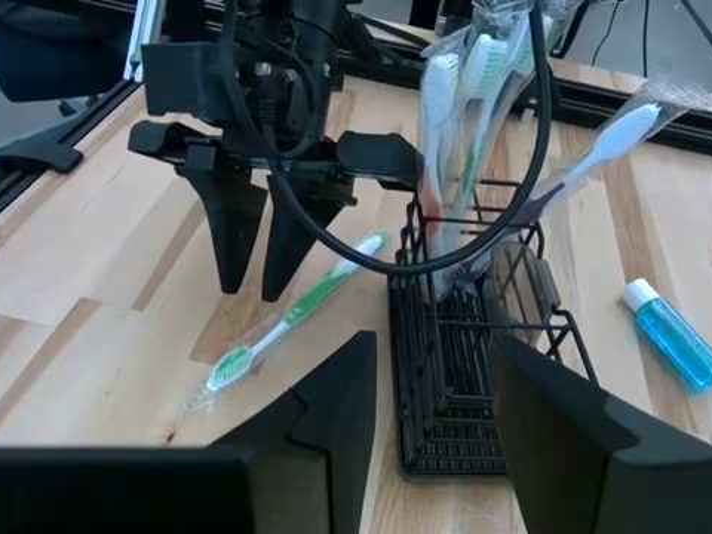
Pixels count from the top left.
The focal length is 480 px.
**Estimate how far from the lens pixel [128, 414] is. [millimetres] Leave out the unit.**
287

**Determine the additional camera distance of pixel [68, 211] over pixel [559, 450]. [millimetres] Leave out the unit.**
321

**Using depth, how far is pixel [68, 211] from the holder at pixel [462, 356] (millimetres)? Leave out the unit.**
320

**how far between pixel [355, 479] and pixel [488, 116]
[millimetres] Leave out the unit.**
202

